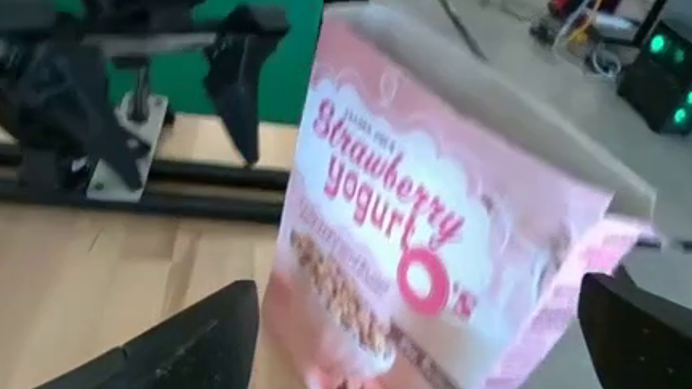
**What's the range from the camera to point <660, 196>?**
It's 2.539 m away.

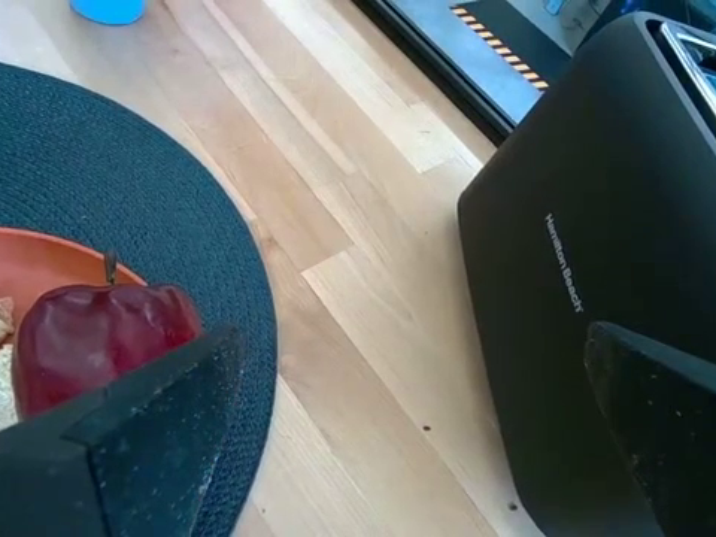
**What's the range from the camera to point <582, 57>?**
It's 0.251 m away.

